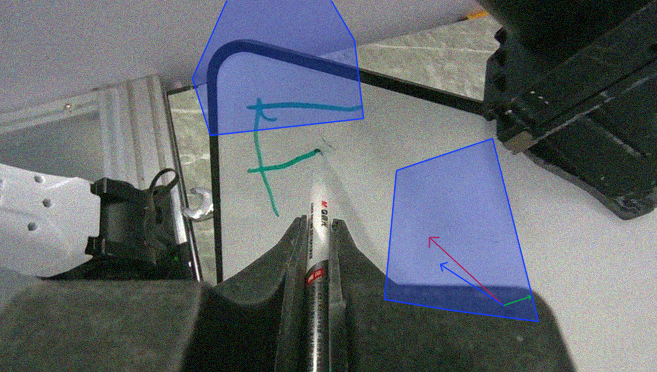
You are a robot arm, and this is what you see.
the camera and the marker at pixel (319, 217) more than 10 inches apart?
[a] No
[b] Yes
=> [a]
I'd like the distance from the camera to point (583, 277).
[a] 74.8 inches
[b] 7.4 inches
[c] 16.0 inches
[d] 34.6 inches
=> [b]
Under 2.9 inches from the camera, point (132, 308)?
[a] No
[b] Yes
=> [b]
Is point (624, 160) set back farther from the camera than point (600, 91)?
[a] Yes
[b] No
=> [a]
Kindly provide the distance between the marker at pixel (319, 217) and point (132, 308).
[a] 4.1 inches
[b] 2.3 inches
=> [a]
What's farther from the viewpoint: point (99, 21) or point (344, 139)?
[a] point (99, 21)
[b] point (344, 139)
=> [a]
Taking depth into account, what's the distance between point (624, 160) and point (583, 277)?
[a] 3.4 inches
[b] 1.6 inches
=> [a]
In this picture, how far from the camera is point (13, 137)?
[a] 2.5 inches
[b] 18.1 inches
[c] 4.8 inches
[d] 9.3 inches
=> [b]
